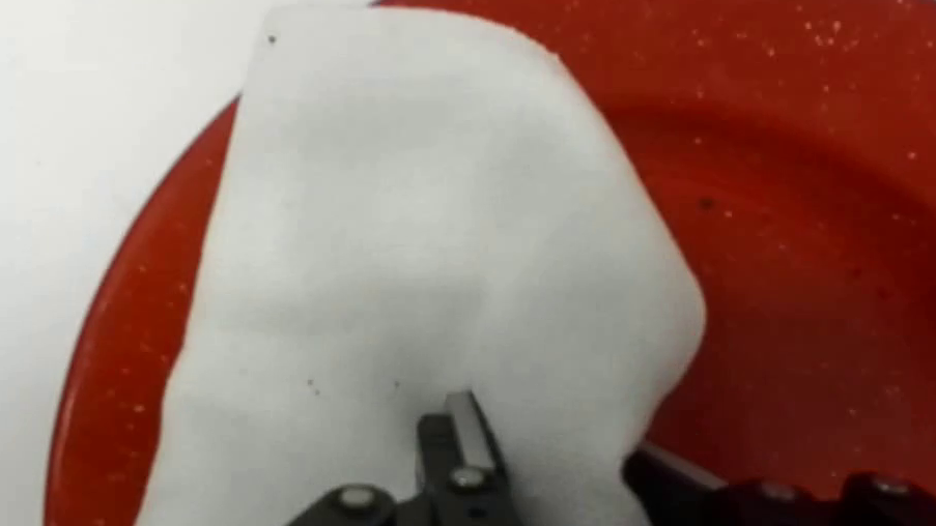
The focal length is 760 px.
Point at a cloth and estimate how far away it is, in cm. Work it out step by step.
Position in the image: (443, 258)
Edges: (186, 333), (672, 385)
Size in pixels = √((672 − 186)² + (385 − 333)²) = 489 px
Actual size ≈ 10.0 cm
Depth = focal length × actual size / size in pixels = 760 × 10.0 / 489 = 15.5 cm
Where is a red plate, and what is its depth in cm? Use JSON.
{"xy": [824, 110], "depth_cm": 17.4}
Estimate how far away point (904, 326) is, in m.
0.18
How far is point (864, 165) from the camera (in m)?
0.17
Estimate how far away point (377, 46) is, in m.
0.16
